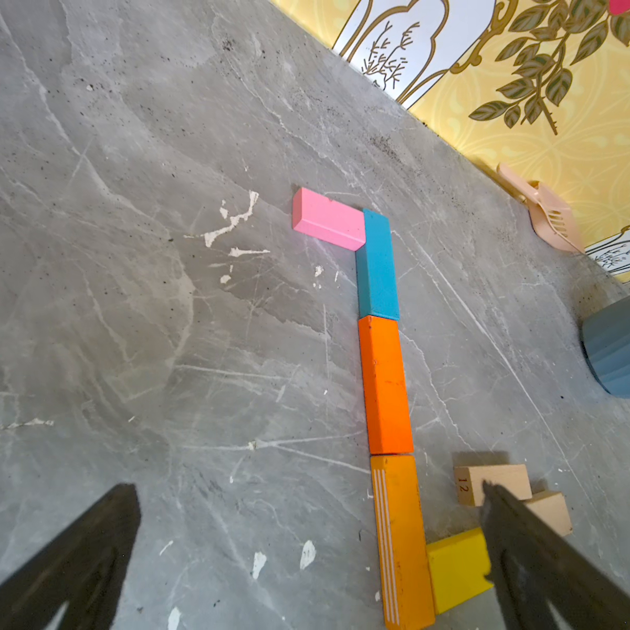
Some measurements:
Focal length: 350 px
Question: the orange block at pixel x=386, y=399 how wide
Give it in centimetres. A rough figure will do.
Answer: 3 cm

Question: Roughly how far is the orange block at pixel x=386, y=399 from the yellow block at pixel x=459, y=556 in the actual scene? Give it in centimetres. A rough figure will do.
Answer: 11 cm

